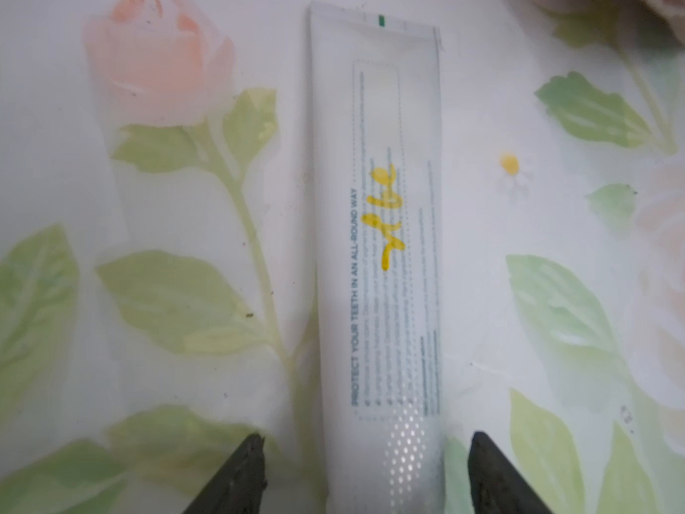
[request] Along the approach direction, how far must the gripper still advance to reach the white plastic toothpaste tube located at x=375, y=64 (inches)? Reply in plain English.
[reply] Along the gripper's pointing direction, the white plastic toothpaste tube located at x=375, y=64 lies ahead of the fingertips by 2.7 in.
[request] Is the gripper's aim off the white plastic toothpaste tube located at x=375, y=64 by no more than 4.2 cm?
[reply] no
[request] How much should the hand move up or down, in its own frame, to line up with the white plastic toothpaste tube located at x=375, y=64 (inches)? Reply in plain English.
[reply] In the tool frame, the vertical correction needed to align with the white plastic toothpaste tube located at x=375, y=64 is 3.7 in up.
